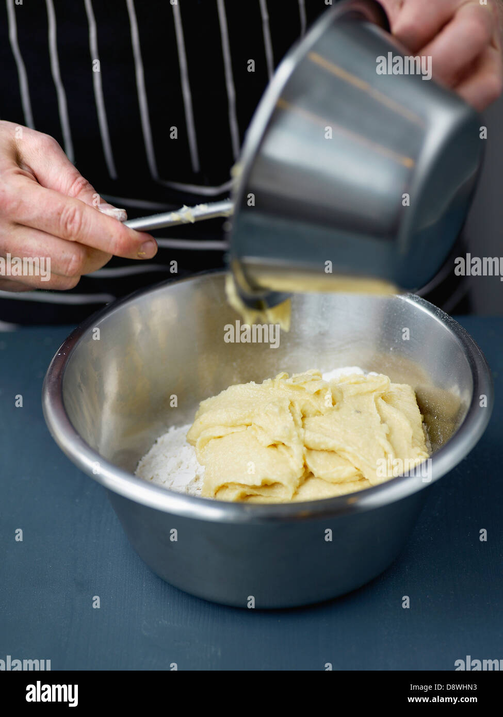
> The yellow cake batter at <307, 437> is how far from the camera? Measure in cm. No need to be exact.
Approximately 57 cm.
